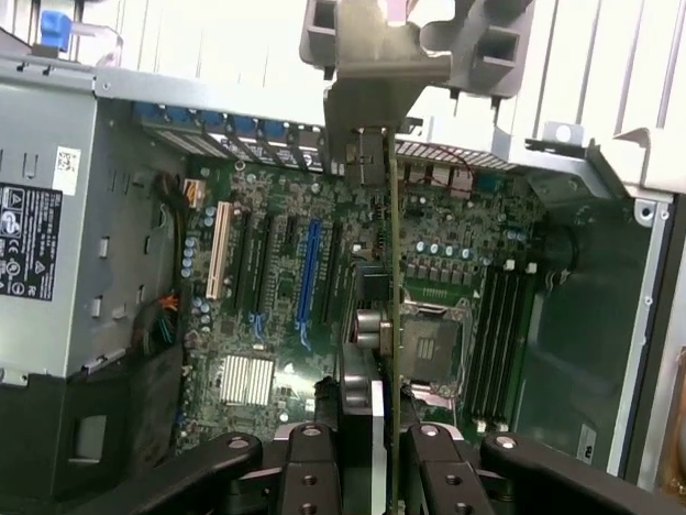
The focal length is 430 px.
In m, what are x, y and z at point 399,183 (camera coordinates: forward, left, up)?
(0.385, -0.050, 0.066)

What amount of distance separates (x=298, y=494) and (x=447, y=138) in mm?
207

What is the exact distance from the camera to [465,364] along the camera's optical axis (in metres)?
0.396

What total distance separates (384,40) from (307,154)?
22.4cm

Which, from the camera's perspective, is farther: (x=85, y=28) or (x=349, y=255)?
(x=349, y=255)

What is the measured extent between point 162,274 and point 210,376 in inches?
4.09

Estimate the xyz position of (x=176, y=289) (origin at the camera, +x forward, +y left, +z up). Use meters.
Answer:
(0.377, 0.146, -0.028)

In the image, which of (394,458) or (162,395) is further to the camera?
(162,395)

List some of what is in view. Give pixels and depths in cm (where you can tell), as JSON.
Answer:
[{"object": "motherboard", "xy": [265, 269], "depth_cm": 38.9}, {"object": "gpu", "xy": [395, 269]}]

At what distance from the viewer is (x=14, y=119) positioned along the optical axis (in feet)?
0.785

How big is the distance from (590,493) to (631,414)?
214 mm

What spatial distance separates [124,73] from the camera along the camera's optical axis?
0.237m

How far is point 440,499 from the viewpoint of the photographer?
76 millimetres

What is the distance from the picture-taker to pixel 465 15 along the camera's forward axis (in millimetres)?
395

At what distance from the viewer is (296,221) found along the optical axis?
0.385 metres

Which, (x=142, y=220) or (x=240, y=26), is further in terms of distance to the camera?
(x=240, y=26)

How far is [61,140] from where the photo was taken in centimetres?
24.1

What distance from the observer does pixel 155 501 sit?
3.02 inches
